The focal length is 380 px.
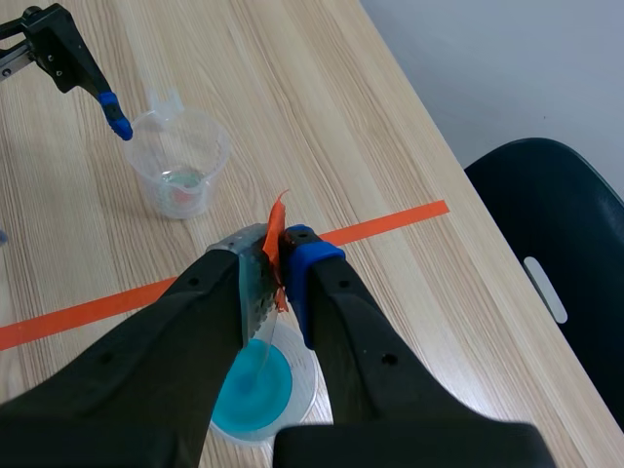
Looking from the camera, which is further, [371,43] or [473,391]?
[371,43]

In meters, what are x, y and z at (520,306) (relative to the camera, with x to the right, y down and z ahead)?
(0.261, 0.096, 0.489)

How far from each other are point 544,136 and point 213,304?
1.151 metres

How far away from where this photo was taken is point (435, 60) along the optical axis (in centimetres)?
93.1

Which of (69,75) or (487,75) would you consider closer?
(69,75)

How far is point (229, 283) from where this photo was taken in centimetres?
9.7

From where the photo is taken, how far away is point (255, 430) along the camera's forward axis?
0.341m

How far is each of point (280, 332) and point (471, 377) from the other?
8.91 inches

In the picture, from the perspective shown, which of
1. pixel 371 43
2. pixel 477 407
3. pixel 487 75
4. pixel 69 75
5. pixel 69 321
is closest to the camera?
pixel 69 75

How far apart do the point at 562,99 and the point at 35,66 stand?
1.042m

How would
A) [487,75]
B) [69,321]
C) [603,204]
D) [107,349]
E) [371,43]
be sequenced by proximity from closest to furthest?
[107,349]
[69,321]
[603,204]
[371,43]
[487,75]

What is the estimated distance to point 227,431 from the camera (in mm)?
338

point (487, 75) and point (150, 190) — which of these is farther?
point (487, 75)

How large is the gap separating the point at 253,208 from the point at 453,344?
0.931 feet

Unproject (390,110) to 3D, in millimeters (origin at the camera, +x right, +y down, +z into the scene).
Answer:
(110, -184, 576)

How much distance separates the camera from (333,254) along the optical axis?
0.105 metres

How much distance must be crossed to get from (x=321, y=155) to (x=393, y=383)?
0.465 m

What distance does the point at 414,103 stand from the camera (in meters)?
0.596

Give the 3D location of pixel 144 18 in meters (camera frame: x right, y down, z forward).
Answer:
(-0.243, -0.300, 0.528)

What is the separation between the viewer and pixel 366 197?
498mm

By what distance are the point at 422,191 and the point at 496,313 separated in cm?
18.4

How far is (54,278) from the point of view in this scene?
36.2 centimetres

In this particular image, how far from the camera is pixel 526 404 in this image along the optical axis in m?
0.435
